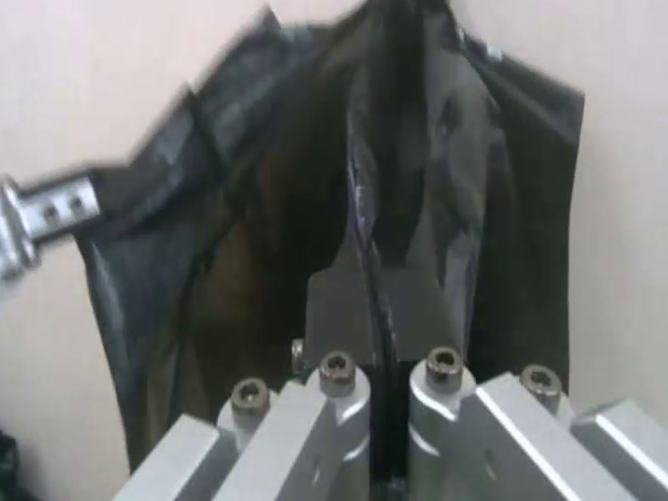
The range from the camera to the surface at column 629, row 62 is 34 cm.
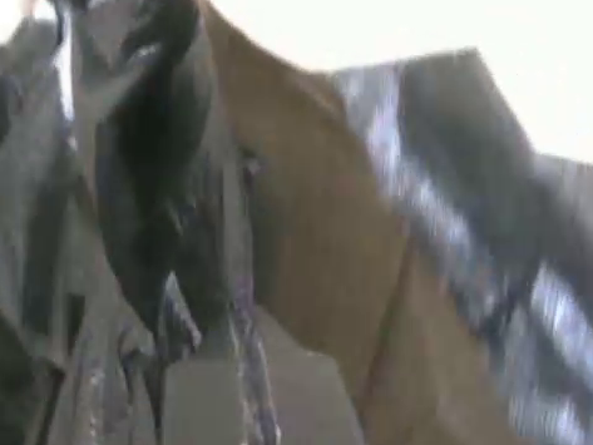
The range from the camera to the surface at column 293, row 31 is 47 cm.
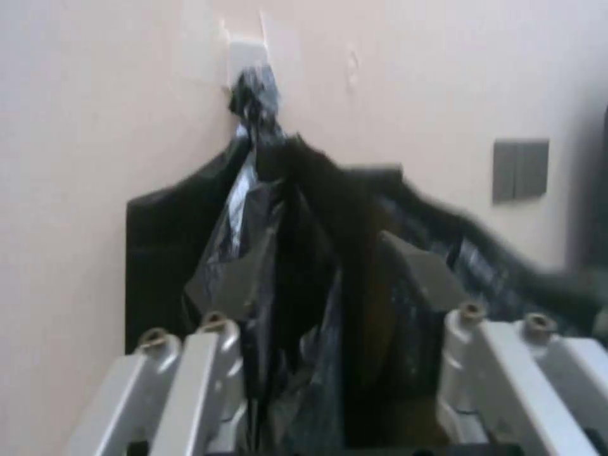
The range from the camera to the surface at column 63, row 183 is 31 cm.
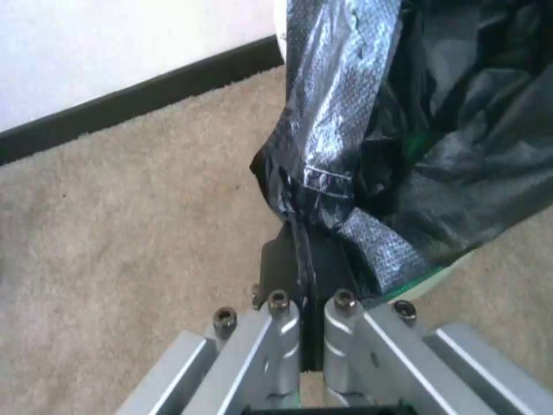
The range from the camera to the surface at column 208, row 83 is 57 cm.
